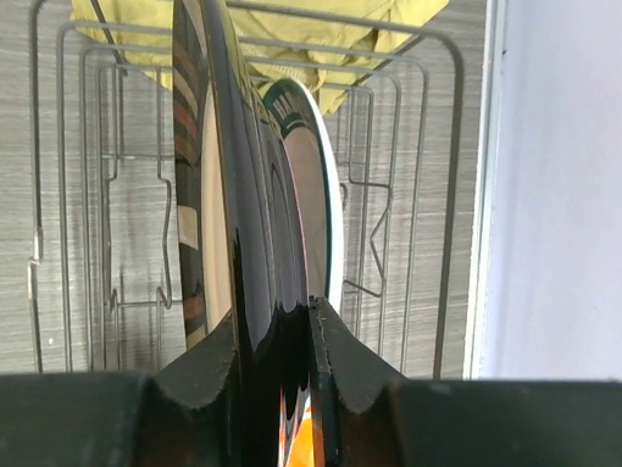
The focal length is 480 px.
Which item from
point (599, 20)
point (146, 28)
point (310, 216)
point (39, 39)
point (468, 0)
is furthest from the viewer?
point (468, 0)

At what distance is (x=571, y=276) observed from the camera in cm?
42.5

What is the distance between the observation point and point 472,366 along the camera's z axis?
0.487 metres

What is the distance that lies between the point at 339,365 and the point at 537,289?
1.423 feet

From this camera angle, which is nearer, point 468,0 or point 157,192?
point 157,192

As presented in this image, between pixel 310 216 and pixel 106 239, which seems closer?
pixel 310 216

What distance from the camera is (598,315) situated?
1.314 feet

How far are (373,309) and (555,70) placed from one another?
0.883 ft

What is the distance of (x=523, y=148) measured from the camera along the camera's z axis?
0.473 metres

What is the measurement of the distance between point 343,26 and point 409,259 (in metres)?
0.207

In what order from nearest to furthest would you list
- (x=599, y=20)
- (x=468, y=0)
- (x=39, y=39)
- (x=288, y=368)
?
(x=288, y=368), (x=39, y=39), (x=599, y=20), (x=468, y=0)

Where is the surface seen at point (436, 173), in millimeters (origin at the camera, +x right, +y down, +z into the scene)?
(113, -54, 439)

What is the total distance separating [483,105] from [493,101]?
0.174ft

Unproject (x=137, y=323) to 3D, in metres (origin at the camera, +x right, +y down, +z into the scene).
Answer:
(-0.139, 0.072, 0.374)

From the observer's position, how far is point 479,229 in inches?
18.40

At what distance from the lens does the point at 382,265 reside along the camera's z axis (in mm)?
434

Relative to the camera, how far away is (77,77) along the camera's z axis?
0.338 metres

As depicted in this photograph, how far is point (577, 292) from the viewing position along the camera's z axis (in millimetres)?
420

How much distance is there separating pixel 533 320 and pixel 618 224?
0.128 meters

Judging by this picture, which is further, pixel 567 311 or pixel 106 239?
pixel 567 311

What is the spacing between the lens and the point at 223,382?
7.6cm

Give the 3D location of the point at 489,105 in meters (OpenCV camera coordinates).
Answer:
(0.176, -0.126, 0.477)

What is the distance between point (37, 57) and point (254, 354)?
1.091 ft
